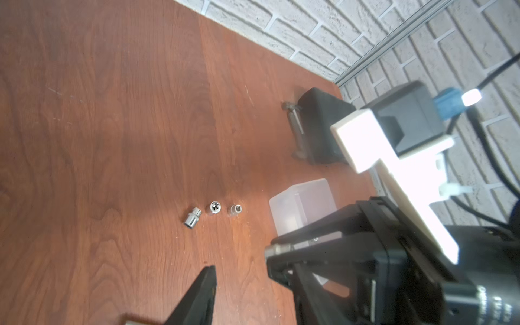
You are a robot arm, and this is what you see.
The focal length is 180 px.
The approach-axis offset between the TCP and the short silver socket at (235, 209) is 16.5 cm.
To reach the short silver socket at (235, 209), the hand has to go left.
Measured left/right from the fingertips, the smaller socket at (192, 219) sits 8.8 cm left.
Along the tool axis, the smaller socket at (192, 219) sits beyond the tool tip by 13.1 cm.
